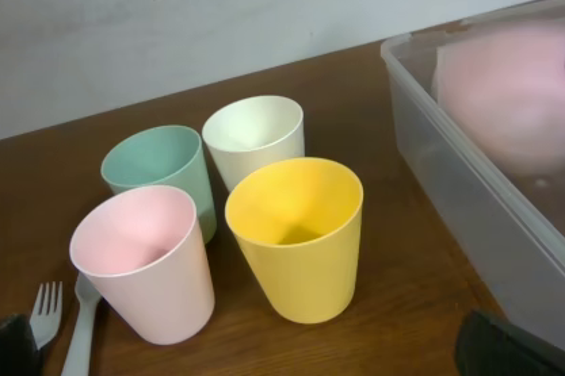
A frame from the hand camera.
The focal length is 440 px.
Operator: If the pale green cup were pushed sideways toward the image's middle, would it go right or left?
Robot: right
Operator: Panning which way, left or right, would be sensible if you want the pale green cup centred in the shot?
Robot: left
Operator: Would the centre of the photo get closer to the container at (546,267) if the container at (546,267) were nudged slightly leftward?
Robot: yes
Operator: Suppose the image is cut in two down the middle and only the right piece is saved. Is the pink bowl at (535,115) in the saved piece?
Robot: yes
